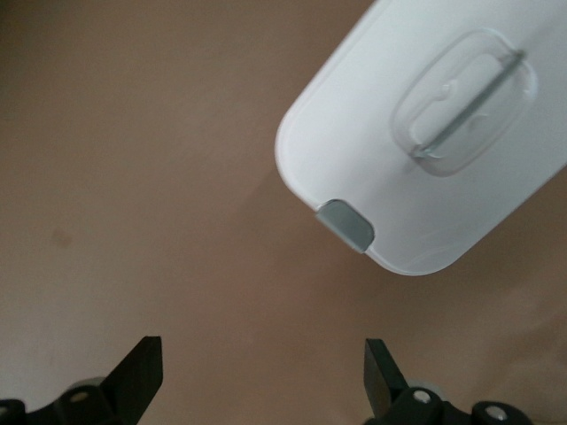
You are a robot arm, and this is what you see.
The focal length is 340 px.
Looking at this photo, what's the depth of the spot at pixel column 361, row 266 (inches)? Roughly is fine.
approx. 21 in
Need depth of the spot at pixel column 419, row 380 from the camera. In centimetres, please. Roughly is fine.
approx. 59 cm
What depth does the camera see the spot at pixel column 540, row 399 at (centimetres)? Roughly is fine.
approx. 59 cm
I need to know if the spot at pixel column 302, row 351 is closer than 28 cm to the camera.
nope
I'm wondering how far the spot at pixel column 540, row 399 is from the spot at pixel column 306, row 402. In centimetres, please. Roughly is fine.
approx. 40 cm
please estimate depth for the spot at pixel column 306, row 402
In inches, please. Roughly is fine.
approx. 24 in
